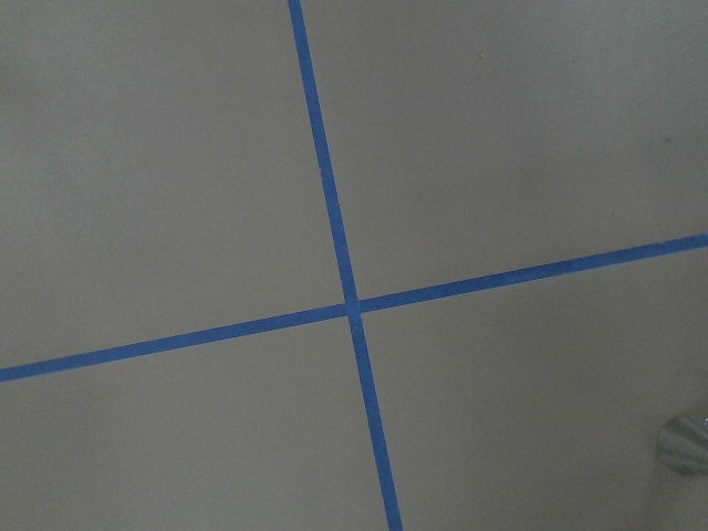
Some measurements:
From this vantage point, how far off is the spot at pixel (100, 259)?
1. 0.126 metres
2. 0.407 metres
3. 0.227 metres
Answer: 2
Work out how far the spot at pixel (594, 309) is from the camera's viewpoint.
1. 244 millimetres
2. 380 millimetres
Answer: 2
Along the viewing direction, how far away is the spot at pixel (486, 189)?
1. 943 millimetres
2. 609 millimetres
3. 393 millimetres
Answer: 3
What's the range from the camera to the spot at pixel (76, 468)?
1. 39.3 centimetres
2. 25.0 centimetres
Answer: 1
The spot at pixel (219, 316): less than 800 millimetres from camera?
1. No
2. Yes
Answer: 2
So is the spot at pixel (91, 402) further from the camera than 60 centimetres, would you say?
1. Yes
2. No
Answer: 2
